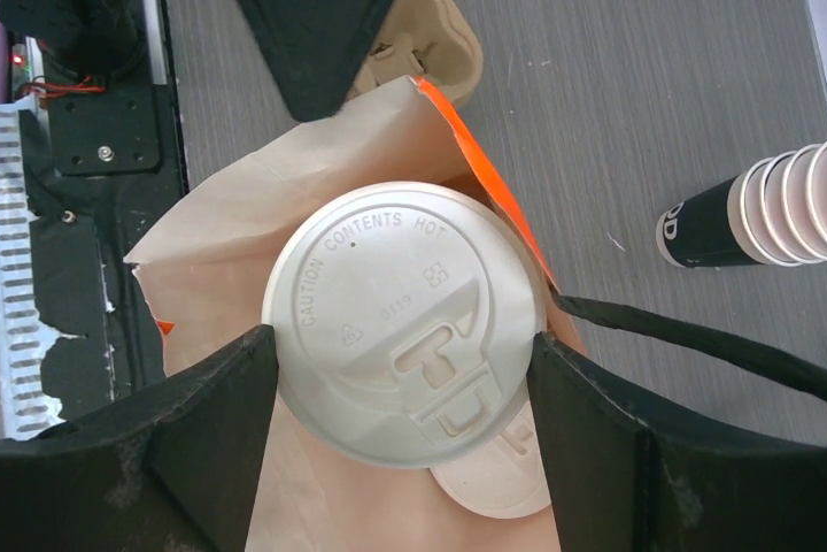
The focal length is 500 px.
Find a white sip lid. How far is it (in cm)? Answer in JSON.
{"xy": [403, 299], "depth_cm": 14.2}
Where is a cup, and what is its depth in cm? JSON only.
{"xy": [810, 236], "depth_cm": 34.6}
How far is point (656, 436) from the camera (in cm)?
7.3
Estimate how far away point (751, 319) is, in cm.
51.2
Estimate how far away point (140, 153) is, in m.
0.368
